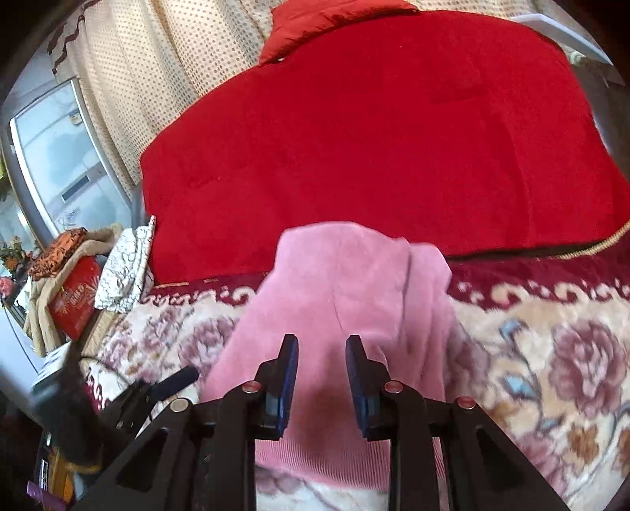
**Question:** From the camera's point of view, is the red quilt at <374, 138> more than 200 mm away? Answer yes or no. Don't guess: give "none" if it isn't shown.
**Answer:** yes

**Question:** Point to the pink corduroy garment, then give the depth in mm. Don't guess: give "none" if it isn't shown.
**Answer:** <339, 299>, 218 mm

